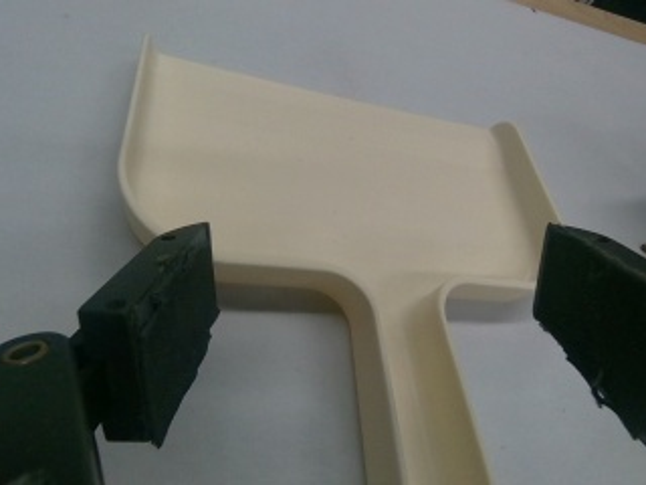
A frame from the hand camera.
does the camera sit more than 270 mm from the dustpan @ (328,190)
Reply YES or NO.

NO

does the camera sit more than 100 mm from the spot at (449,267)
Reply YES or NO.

YES

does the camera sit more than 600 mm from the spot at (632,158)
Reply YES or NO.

NO

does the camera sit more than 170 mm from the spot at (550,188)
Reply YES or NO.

YES

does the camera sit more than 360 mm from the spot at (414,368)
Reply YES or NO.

NO

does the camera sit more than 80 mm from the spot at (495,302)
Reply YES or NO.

YES

